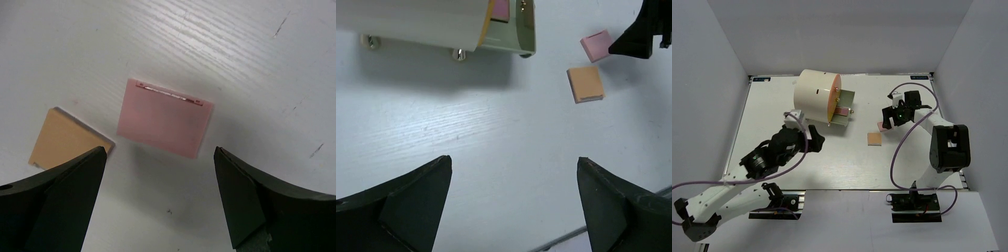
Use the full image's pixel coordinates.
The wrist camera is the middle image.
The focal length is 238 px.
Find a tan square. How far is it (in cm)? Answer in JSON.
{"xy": [585, 83], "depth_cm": 46.2}
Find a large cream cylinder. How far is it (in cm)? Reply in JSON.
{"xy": [410, 9], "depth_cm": 19.1}
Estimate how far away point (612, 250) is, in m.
0.091
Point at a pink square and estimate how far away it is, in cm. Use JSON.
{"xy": [596, 45], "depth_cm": 49.4}
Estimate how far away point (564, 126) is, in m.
0.438
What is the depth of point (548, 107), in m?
0.434
